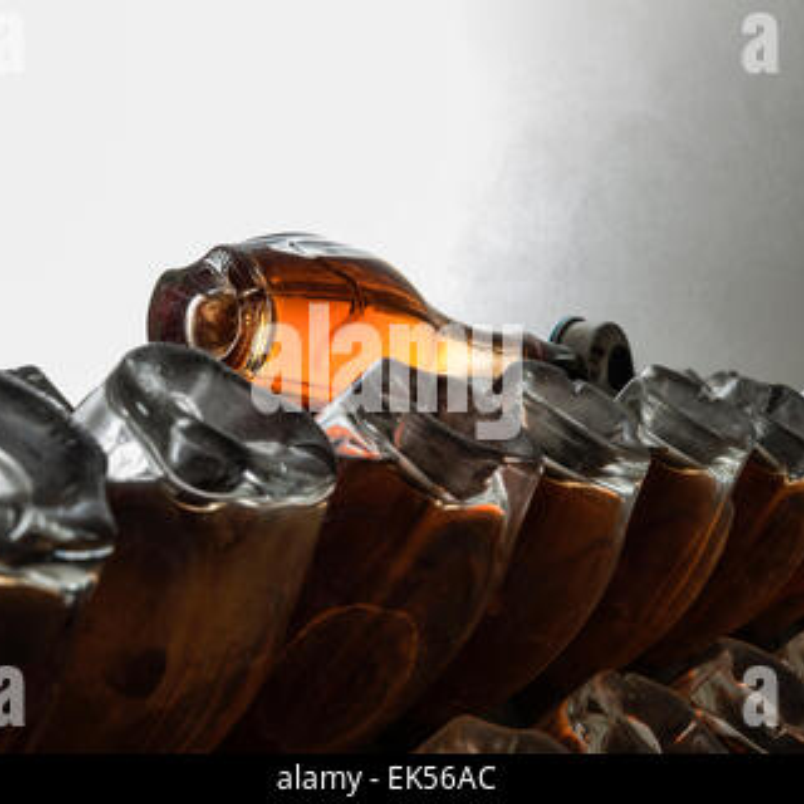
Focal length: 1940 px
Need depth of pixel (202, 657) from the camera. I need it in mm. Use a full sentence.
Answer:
Relative to the camera, pixel (202, 657) sits at a depth of 626 millimeters.
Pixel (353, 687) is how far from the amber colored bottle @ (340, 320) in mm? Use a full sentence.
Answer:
The distance separating the amber colored bottle @ (340, 320) and pixel (353, 687) is roughly 378 millimeters.
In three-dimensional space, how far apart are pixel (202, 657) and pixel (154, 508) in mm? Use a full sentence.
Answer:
The actual distance between pixel (202, 657) and pixel (154, 508) is close to 57 millimeters.
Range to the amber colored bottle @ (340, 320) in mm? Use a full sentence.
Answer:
From the viewpoint of this photo, the amber colored bottle @ (340, 320) is 1050 millimeters away.
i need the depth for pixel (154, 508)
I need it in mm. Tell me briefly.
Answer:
The photo places pixel (154, 508) at a depth of 600 millimeters.
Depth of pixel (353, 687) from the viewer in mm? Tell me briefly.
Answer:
Pixel (353, 687) is at a depth of 702 millimeters.
